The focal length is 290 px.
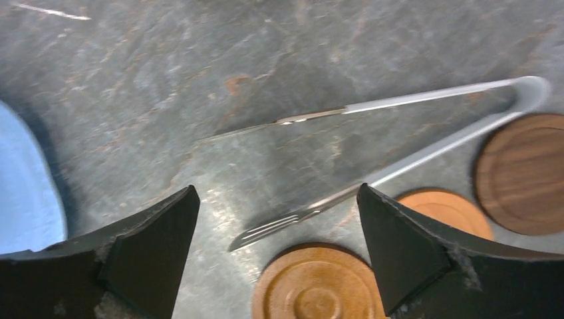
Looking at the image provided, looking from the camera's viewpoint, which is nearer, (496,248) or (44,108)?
(496,248)

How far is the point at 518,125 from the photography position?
0.205 m

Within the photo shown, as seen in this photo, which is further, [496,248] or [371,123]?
[371,123]

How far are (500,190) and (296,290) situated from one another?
17.3cm

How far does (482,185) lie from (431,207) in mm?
40

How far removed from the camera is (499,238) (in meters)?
0.219

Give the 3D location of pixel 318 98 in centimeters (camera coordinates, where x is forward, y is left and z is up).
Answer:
(22.3, -2.9, 4.8)

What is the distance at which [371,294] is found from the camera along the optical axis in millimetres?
223

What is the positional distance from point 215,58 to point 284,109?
68mm

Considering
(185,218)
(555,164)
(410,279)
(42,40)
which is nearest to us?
(410,279)

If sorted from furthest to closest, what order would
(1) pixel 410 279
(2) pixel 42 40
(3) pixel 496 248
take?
(2) pixel 42 40 → (1) pixel 410 279 → (3) pixel 496 248

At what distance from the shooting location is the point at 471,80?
211 millimetres

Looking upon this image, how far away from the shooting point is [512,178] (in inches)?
8.24

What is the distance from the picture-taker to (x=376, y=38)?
0.215 m

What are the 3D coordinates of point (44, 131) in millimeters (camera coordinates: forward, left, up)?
(250, 207, 25)

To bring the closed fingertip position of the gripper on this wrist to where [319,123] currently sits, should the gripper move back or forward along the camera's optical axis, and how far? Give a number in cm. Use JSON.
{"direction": "forward", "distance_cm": 7.6}

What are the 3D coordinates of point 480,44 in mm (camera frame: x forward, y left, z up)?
(208, -146, 84)

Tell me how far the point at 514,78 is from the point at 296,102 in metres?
0.159

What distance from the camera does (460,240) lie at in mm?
79

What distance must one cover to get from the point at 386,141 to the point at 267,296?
0.156 m

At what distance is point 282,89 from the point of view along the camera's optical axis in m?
0.226

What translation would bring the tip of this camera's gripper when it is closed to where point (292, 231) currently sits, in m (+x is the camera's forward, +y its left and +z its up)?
(0.086, -0.011, -0.042)

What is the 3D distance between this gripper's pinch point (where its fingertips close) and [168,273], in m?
0.063

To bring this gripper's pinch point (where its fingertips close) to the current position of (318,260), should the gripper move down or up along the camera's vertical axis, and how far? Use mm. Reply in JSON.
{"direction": "down", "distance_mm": 62}

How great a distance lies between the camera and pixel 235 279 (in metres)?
0.245

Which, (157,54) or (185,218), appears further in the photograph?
(157,54)

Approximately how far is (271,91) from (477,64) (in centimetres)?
15.4
